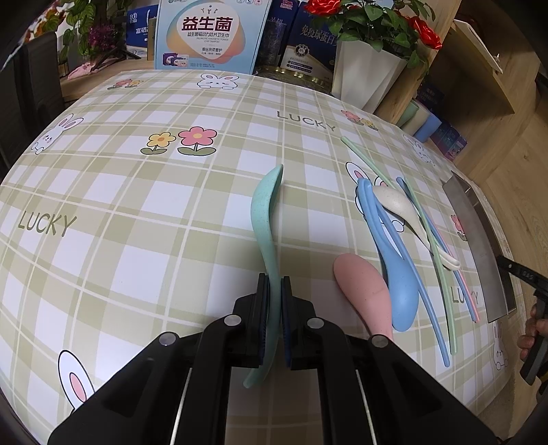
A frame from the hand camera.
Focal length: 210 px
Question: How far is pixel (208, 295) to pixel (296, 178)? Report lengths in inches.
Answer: It comes to 5.1 in.

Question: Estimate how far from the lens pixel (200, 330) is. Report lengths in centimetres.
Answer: Around 10.5 cm.

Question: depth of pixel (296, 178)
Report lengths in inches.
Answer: Its depth is about 7.6 in.

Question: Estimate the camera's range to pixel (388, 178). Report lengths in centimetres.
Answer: Roughly 24.7 cm from the viewpoint.

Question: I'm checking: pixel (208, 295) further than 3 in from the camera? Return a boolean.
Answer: true

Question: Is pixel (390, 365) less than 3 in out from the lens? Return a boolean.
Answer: true

